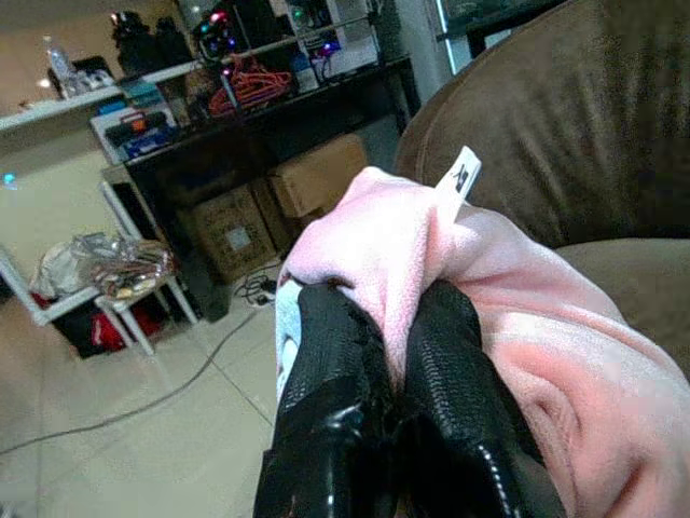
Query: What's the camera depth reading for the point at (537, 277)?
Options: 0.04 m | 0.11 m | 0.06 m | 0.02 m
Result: 0.11 m
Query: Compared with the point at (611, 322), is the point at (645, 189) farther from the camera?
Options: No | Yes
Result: Yes
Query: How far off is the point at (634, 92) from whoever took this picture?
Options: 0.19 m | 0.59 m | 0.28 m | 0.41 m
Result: 0.59 m
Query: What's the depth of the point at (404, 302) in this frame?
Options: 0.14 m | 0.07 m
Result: 0.07 m
